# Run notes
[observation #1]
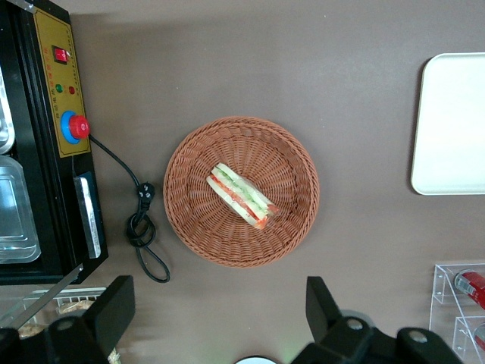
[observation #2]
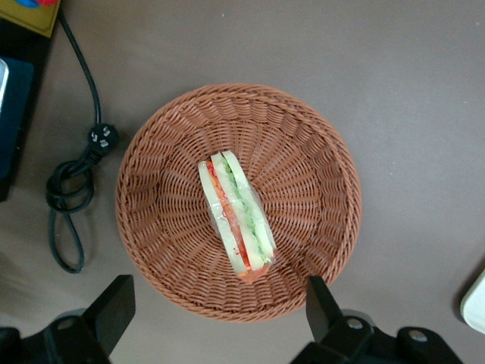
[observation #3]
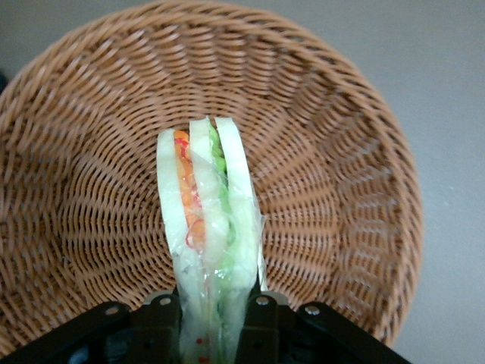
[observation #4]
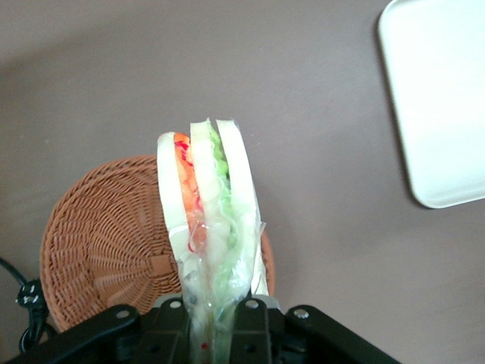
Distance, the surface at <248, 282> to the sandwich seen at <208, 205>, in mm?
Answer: approximately 40 millimeters
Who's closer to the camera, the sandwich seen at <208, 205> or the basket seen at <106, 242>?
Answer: the sandwich
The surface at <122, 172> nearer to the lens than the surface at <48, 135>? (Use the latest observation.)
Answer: yep
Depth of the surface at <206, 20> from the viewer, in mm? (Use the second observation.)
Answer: approximately 359 millimeters
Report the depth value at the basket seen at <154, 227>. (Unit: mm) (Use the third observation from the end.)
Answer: approximately 397 millimeters
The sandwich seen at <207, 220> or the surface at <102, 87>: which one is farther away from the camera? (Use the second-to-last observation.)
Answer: the surface at <102, 87>
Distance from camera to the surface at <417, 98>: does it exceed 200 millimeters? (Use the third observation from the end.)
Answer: yep
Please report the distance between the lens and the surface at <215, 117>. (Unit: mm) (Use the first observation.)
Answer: approximately 575 millimeters
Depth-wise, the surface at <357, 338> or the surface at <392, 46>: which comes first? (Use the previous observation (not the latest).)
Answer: the surface at <357, 338>
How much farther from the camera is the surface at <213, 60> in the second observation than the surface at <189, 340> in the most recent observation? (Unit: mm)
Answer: 258 millimeters
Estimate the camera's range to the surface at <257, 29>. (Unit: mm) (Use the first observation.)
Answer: approximately 536 millimeters
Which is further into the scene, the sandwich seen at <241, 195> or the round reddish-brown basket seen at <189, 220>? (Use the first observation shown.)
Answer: the round reddish-brown basket
